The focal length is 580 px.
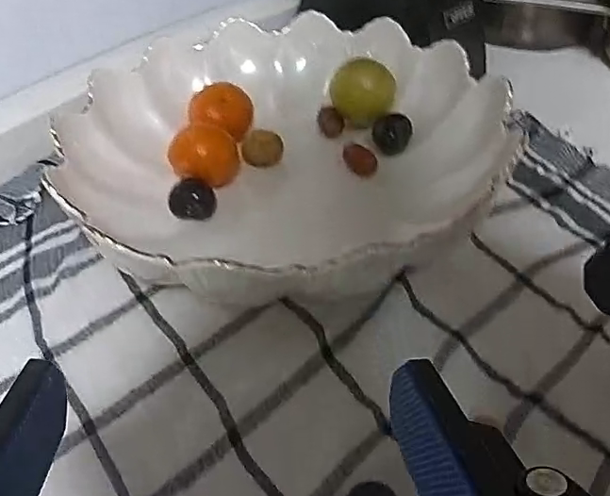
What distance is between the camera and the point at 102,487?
23.1 centimetres

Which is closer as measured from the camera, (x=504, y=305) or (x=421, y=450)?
(x=421, y=450)

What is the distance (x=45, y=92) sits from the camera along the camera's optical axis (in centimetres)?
40.7

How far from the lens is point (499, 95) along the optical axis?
33.7 centimetres

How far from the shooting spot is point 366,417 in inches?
10.09

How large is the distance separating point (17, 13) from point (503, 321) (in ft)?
1.26

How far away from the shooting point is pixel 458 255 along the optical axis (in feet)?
1.08

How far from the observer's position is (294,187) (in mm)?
374

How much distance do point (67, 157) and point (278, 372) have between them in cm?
17.8

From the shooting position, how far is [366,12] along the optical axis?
0.44 metres

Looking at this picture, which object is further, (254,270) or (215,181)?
(215,181)

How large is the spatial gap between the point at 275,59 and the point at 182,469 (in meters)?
0.32

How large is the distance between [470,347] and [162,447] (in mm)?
155

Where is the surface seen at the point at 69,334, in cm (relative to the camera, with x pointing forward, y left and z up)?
(29.7, 12.8, -4.9)

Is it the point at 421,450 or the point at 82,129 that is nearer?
the point at 421,450

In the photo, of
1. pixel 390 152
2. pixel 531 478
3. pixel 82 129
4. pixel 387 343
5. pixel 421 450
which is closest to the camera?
pixel 531 478

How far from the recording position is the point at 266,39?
43.7 centimetres

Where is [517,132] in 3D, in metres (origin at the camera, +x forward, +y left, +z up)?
(0.301, -0.118, 0.062)

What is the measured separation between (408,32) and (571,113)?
15.6cm

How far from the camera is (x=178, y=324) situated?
0.990 feet

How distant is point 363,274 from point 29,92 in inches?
12.12

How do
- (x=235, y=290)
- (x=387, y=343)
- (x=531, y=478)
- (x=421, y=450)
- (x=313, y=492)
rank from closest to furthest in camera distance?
(x=531, y=478), (x=421, y=450), (x=313, y=492), (x=235, y=290), (x=387, y=343)

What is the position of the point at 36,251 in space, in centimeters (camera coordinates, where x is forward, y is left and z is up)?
(34.6, 17.3, -0.3)
